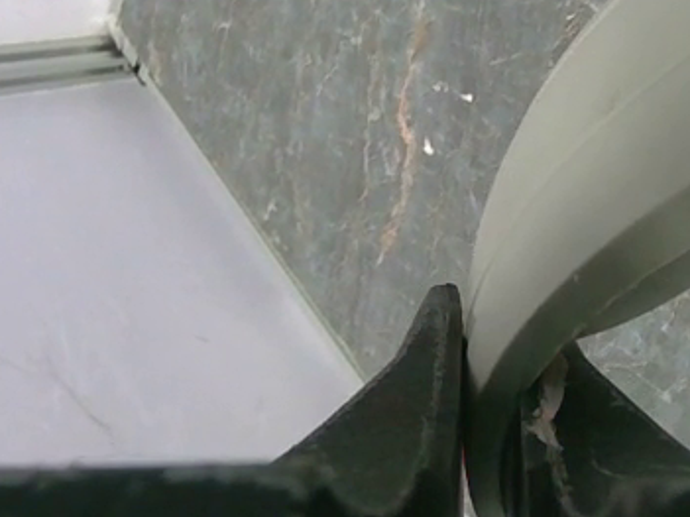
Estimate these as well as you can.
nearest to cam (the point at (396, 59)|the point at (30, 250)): The point at (396, 59).
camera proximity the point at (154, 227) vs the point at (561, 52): The point at (561, 52).
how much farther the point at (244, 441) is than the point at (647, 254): 0.579 metres.
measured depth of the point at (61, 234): 0.710 metres.
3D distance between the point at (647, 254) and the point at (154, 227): 0.687 metres.
